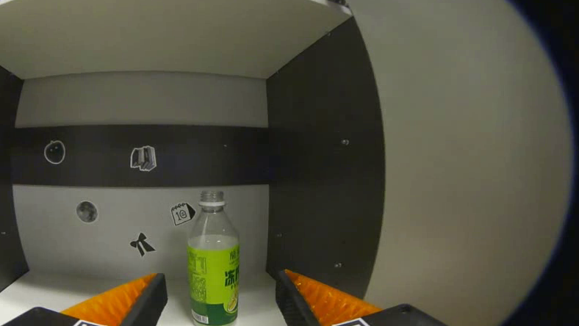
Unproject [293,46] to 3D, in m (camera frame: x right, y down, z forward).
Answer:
(0.018, -0.198, 0.319)

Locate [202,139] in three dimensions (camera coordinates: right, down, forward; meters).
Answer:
(-0.146, -0.045, 0.375)

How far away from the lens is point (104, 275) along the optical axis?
0.906 feet

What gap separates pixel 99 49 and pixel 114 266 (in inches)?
16.37

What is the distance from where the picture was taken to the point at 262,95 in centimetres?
44.3

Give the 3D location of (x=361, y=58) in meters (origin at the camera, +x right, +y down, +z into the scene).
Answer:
(0.087, -0.125, 0.225)

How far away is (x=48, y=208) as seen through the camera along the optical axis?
0.228 metres

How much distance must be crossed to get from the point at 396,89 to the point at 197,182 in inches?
12.98

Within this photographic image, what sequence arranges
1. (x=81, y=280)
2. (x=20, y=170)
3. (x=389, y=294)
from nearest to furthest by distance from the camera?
(x=389, y=294) < (x=20, y=170) < (x=81, y=280)

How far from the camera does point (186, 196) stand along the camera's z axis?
1.177ft

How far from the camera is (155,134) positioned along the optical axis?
1.098ft

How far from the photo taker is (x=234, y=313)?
0.787 feet

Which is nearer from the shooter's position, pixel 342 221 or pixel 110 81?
pixel 342 221

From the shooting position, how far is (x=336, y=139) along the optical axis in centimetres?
27.3

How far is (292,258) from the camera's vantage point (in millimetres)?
340

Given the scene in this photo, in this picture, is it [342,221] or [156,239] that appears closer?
[342,221]

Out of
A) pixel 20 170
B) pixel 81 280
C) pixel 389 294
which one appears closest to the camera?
pixel 389 294

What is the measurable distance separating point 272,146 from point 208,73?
0.640 feet

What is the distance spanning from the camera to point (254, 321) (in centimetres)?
26.2

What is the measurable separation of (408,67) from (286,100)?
0.781 ft

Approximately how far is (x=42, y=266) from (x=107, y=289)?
151mm

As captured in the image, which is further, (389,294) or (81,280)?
(81,280)

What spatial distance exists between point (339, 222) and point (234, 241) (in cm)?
12.1
